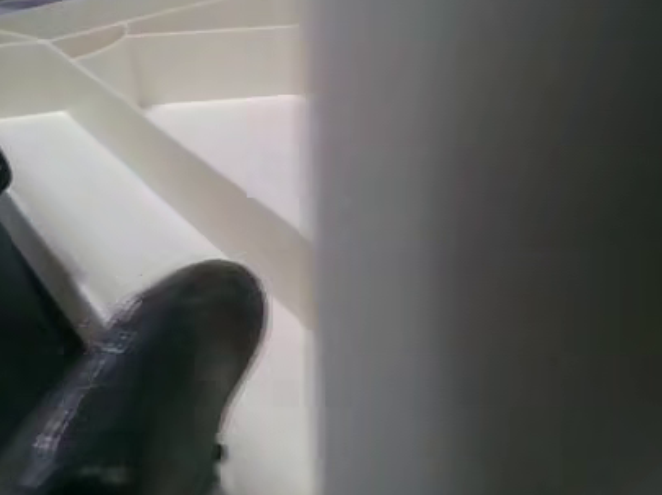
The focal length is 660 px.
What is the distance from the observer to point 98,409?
0.219 feet

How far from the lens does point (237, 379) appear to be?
0.087m

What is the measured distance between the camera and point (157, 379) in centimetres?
7.2

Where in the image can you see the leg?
(564, 224)

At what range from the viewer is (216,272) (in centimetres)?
9.5

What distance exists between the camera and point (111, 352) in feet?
0.244

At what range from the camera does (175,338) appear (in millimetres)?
78

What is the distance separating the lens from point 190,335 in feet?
0.262
